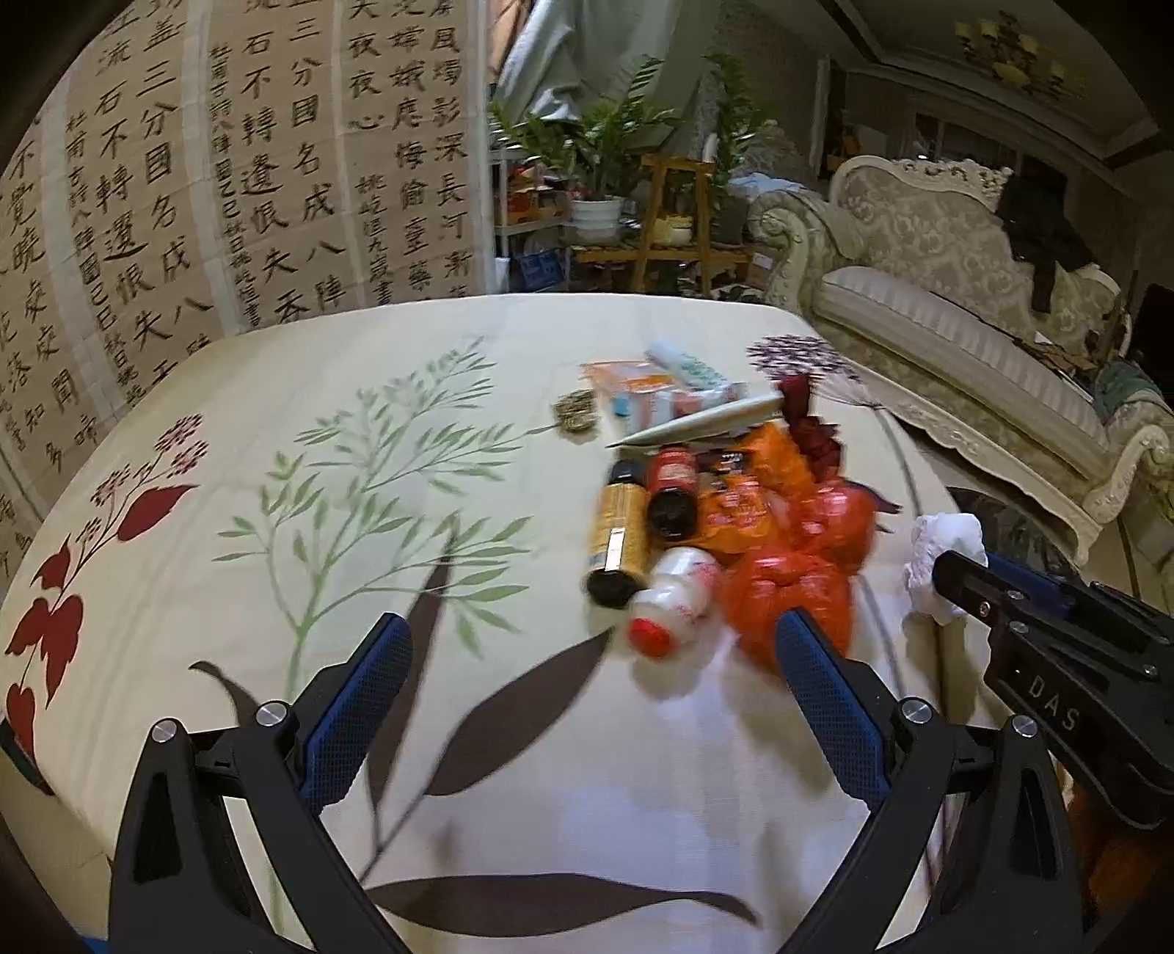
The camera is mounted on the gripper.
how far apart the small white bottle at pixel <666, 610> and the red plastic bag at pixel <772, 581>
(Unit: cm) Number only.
3.8

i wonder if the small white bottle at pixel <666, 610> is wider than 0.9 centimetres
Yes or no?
yes

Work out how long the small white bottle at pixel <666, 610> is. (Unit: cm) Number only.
4.4

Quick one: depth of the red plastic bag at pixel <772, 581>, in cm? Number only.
14.0

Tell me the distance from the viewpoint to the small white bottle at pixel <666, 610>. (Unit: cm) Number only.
15.2

